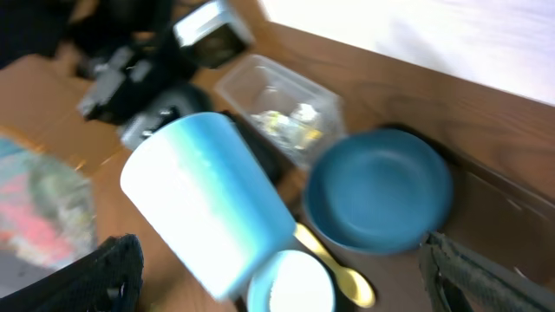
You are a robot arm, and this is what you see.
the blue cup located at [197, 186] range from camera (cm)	13
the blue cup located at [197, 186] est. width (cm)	8
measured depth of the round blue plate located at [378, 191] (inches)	18
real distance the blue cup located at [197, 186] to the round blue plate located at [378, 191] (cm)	37
